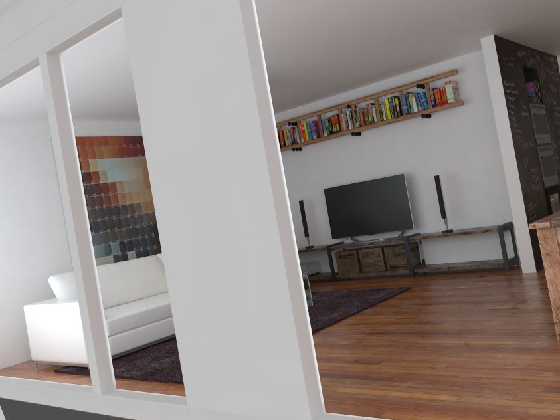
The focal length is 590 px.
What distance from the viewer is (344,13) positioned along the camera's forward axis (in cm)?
460

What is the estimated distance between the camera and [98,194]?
6.86 m

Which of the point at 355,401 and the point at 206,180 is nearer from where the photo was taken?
the point at 206,180

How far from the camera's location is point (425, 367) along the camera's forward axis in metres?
3.58

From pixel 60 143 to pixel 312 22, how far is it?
7.42ft

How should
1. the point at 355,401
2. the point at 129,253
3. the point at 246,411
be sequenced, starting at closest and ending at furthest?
the point at 246,411 → the point at 355,401 → the point at 129,253

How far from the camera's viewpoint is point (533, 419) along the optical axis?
8.53 feet

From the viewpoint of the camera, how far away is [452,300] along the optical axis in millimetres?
5475

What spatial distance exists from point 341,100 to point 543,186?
2785 millimetres

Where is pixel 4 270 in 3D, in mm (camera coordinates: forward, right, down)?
(5906, -2803, 612)

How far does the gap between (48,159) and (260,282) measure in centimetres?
464

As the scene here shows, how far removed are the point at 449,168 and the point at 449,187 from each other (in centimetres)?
23

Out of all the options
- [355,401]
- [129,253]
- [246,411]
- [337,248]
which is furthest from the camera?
[337,248]

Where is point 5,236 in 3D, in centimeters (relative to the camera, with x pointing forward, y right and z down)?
(596, -282, 28)

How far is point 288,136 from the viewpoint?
27.7ft

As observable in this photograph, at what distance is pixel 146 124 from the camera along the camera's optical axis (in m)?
2.99

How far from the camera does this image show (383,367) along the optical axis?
3.72m

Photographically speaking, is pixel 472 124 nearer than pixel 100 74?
No

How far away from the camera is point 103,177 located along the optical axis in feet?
22.8

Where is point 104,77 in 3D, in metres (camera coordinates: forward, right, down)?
(5.17, -1.56, -1.18)

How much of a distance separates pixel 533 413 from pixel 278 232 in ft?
4.55

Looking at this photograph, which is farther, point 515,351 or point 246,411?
point 515,351

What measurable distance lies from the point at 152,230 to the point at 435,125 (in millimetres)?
3745
